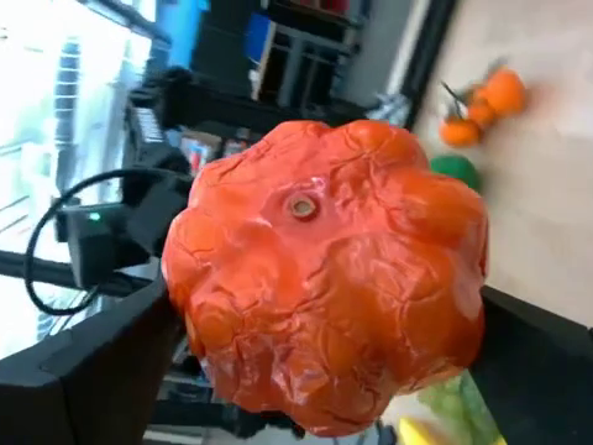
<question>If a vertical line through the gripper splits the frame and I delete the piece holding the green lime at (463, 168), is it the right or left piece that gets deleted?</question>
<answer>right</answer>
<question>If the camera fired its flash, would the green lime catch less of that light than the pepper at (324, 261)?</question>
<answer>yes</answer>
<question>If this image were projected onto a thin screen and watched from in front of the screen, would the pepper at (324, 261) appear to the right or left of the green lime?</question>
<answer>left</answer>
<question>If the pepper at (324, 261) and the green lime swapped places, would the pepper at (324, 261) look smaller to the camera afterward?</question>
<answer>yes</answer>
